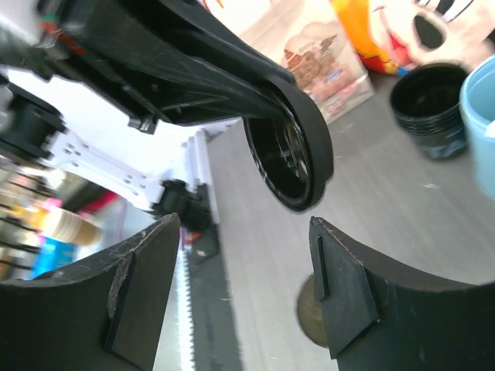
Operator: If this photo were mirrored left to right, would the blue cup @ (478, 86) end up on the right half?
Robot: no
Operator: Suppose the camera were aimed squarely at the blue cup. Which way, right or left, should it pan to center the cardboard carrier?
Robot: left
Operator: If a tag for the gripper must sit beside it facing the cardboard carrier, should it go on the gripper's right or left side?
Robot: right
